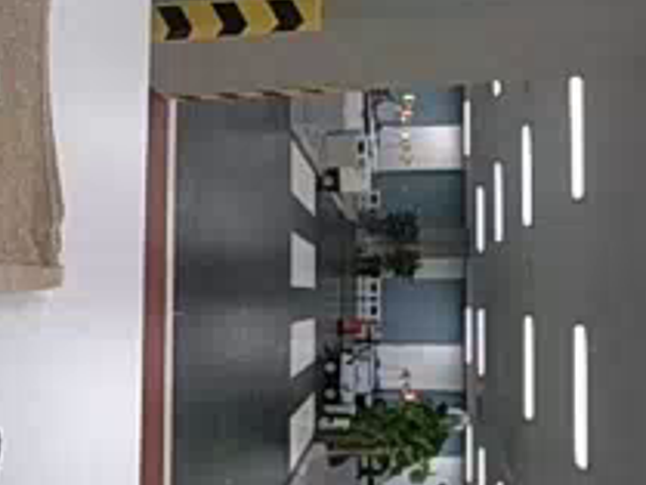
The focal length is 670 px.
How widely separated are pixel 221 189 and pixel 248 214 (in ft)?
2.550

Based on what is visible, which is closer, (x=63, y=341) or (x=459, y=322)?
(x=63, y=341)

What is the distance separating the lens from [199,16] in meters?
2.249

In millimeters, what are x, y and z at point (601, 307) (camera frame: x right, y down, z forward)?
(2271, 539, 5727)

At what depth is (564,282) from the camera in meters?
6.961

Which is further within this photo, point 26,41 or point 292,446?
point 292,446

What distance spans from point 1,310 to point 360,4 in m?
1.992

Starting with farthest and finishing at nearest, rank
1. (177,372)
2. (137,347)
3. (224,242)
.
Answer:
(224,242) > (177,372) > (137,347)

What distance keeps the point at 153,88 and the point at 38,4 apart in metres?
2.591

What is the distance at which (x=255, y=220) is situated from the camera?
5.144 m

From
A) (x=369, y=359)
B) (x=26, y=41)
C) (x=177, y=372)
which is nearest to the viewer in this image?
(x=26, y=41)

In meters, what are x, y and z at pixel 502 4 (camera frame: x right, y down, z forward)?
(0.551, -0.739, 2.163)

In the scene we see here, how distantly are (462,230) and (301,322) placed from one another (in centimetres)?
350.9

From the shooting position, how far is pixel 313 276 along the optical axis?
8.315m

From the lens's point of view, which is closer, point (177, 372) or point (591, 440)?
point (177, 372)

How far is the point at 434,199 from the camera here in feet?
32.412

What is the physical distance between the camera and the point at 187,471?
344.2 cm

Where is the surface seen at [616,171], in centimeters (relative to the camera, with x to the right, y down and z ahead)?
(222.0, -53.8, 534.4)

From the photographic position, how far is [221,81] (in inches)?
110.56

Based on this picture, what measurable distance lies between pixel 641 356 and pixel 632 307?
380 mm

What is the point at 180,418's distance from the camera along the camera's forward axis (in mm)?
3352

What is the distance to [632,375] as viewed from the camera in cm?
498.9

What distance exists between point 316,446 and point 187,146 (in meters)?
5.487
